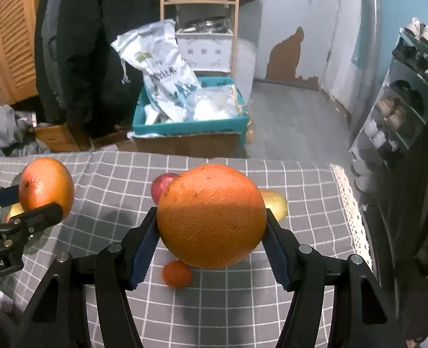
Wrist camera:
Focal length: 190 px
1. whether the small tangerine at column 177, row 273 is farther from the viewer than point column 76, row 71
No
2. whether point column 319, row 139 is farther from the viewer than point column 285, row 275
Yes
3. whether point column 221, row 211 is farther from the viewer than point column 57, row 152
No
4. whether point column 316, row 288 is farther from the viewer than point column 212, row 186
No
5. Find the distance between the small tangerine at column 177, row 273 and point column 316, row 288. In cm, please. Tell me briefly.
My estimate is 23.1 centimeters.
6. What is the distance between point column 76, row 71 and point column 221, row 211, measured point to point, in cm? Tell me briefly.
I'd say 65.5 centimeters.
